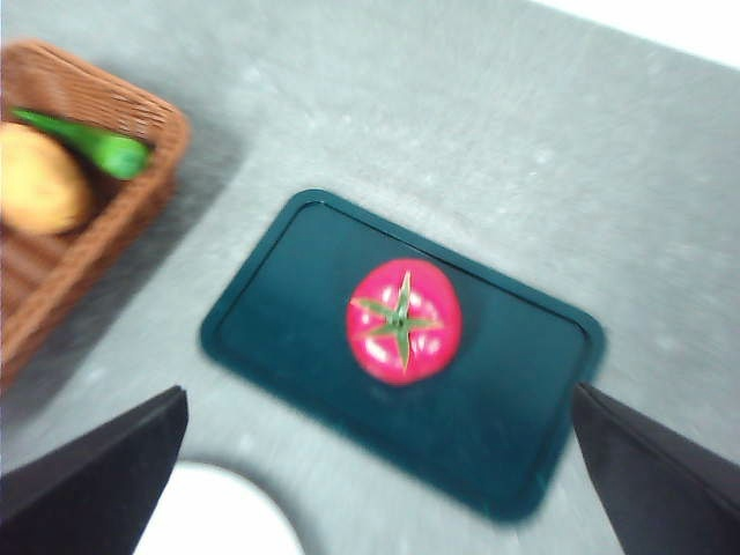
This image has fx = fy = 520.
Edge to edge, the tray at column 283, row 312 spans 15.4 cm.
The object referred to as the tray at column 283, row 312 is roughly 26.3 cm long.
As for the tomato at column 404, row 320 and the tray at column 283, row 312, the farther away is the tray.
